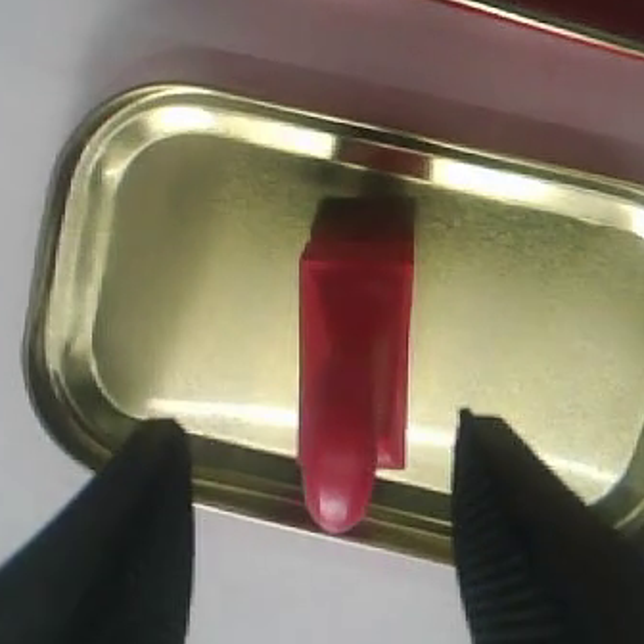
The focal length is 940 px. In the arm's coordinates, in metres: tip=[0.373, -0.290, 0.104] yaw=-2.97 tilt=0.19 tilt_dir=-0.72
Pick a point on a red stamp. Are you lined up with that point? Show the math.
Red stamp: pixel (359, 322)
Where the gripper would land: (347, 363)
Gap right in the image ≈ 0.001 m
Gap up in the image ≈ 0.006 m
Image right, in the arm's axes = (cos(yaw), sin(yaw)) = (cos(-2.97), sin(-2.97)) = (-0.985, -0.171)
Image up, in the arm's axes = (-sin(yaw), cos(yaw)) = (0.171, -0.985)
Move = gap right · image right + gap up · image up = 0.001 · (-0.985, -0.171) + 0.006 · (0.171, -0.985) = (0.000, -0.006) m
Goal = tip + move = (0.373, -0.290) + (0.000, -0.006) = (0.373, -0.296) m
Distance to move = √(0.000² + (-0.006)²) = 0.006 m
Lined up (within 0.02 m)? 0.006 < 0.02, so yes
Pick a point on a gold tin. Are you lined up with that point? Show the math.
Gold tin: pixel (58, 301)
Where the gripper would land: (347, 363)
Gap right in the image ≈ -0.062 m
Gap up in the image ≈ 0.002 m
Image right, in the arm's axes = (cos(yaw), sin(yaw)) = (cos(-2.97), sin(-2.97)) = (-0.985, -0.171)
Image up, in the arm's axes = (-sin(yaw), cos(yaw)) = (0.171, -0.985)
Move = gap right · image right + gap up · image up = -0.062 · (-0.985, -0.171) + 0.002 · (0.171, -0.985) = (0.061, 0.009) m
Goal = tip + move = (0.373, -0.290) + (0.061, 0.009) = (0.434, -0.281) m
Distance to move = √(0.061² + 0.009²) = 0.062 m
Lined up (within 0.02 m)? 0.062 ≥ 0.02, so no
